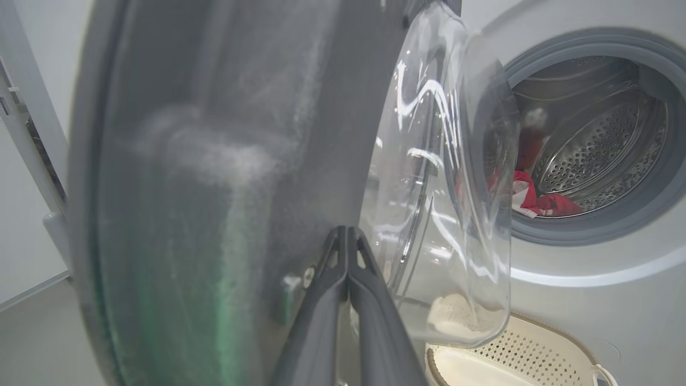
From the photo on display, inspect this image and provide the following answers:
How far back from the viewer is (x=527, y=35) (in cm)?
33.0

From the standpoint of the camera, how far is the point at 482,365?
0.508 metres

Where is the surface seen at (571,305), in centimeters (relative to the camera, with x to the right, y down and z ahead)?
(38.9, 19.3, 42.8)

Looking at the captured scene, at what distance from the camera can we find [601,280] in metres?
0.398

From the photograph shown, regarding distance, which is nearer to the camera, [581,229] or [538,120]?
[581,229]

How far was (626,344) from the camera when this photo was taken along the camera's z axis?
1.350 ft

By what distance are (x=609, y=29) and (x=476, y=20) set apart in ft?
0.504

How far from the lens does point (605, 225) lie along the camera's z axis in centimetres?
37.5

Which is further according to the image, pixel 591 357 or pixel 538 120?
pixel 538 120

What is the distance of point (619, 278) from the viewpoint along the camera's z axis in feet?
1.259

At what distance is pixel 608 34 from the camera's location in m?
0.292

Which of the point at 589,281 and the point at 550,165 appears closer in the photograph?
the point at 589,281

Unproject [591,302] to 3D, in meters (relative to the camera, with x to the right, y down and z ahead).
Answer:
(0.410, 0.183, 0.412)

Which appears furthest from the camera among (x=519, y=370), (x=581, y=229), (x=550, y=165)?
(x=550, y=165)

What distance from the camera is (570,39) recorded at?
31.3 cm

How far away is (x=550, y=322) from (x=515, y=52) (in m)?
0.460

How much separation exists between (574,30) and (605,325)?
0.466m

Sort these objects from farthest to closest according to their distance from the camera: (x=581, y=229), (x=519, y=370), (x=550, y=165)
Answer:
(x=550, y=165), (x=519, y=370), (x=581, y=229)

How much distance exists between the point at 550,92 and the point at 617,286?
1.349 feet

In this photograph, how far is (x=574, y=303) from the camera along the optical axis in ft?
1.394

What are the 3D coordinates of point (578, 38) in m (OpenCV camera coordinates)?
(0.296, -0.192, 0.308)

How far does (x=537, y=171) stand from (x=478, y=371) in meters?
0.482

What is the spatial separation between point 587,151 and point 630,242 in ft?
0.895
